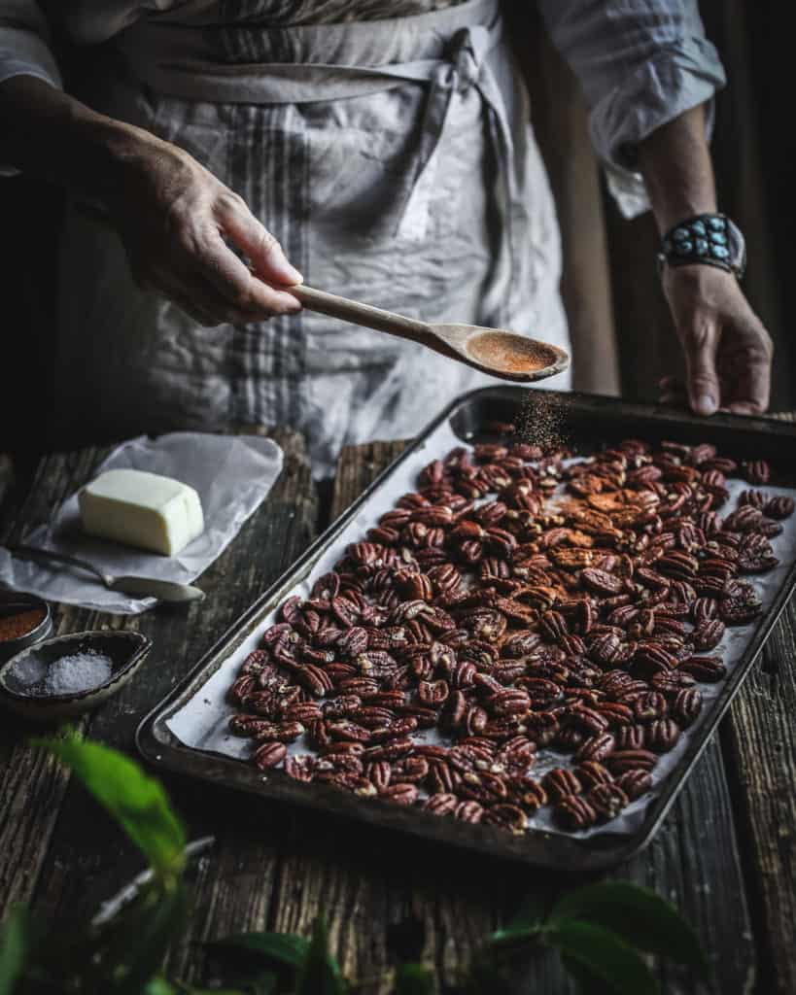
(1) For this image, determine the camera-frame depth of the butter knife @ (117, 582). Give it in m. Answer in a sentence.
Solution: The butter knife @ (117, 582) has a depth from the camera of 1.305 metres.
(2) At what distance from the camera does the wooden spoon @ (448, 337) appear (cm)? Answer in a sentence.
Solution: The estimated depth of the wooden spoon @ (448, 337) from the camera is 128.8 centimetres.
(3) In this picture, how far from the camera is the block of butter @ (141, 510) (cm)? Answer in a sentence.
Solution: The range from the camera to the block of butter @ (141, 510) is 133.1 centimetres.
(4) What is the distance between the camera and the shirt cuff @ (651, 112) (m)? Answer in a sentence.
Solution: Seen from the camera, the shirt cuff @ (651, 112) lies at a depth of 1.504 metres.
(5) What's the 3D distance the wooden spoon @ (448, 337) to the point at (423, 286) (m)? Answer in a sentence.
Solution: The wooden spoon @ (448, 337) and the point at (423, 286) sit about 0.323 metres from each other.
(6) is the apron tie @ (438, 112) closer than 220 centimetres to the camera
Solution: yep
